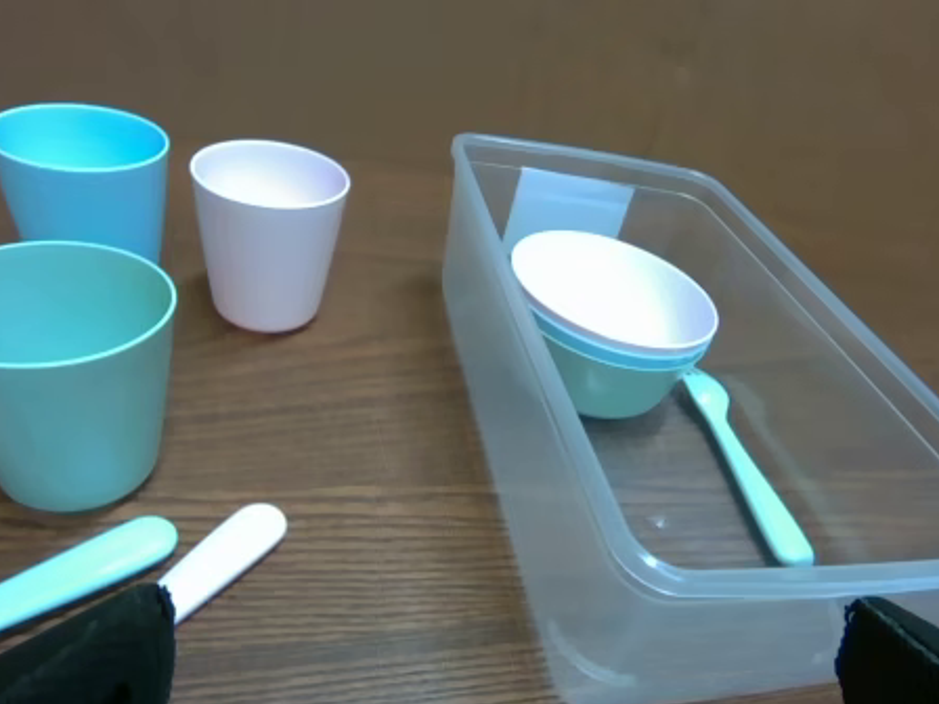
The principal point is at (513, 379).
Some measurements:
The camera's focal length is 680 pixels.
1. Give the white cup's location relative to the fingertip point as (x, y, z) in centimetres; axes follow the camera with x right, y down, z forward.
(-13.2, -13.9, 27.6)
